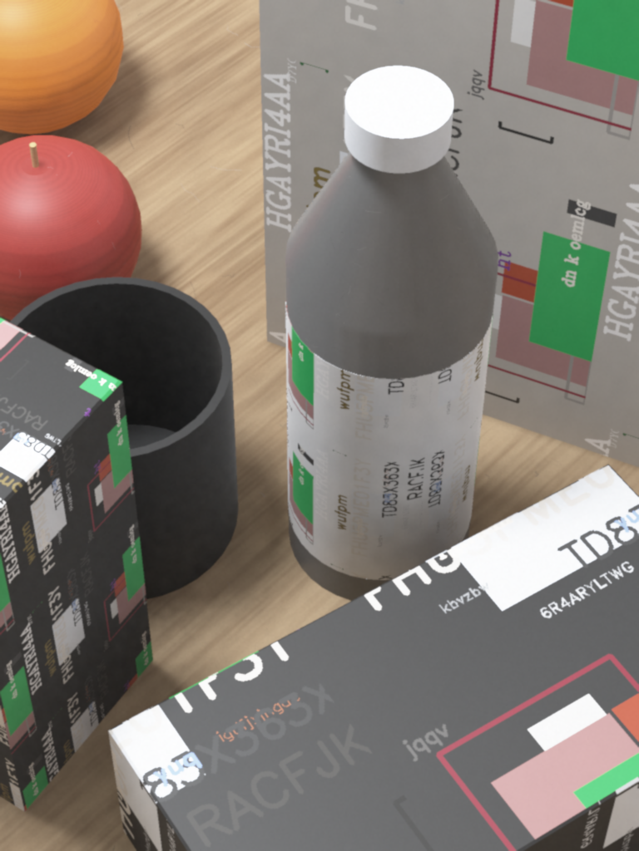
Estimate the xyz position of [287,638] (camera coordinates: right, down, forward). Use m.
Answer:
(-0.010, 0.065, 0.589)

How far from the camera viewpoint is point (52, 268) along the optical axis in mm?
709

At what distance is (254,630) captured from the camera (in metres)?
0.667

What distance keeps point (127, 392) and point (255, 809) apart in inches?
7.91

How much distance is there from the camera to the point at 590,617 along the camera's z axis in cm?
59.5

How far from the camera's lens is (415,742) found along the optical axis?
0.567m

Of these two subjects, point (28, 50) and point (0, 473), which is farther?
point (28, 50)

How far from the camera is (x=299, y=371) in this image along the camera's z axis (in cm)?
60.3

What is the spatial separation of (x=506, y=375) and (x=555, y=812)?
0.199 meters

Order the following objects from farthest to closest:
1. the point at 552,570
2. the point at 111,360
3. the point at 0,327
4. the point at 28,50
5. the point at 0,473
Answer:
the point at 28,50 → the point at 111,360 → the point at 552,570 → the point at 0,327 → the point at 0,473

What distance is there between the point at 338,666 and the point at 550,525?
0.085 metres

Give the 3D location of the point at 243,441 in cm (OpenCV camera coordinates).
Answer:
(-2.8, 0.6, 71.9)

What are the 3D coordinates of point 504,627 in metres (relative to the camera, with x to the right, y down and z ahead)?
(0.056, 0.062, 0.592)

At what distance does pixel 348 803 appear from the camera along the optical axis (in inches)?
21.82

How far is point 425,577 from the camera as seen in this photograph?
604 mm

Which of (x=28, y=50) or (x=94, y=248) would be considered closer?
(x=94, y=248)

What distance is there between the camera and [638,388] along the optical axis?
68.1 centimetres

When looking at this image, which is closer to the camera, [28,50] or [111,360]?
[111,360]

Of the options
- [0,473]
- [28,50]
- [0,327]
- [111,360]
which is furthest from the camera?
[28,50]

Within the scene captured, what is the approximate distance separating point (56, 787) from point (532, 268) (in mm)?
233

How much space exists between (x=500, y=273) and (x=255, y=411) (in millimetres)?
115

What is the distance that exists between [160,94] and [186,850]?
15.61 inches

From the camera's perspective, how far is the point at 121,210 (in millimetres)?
723
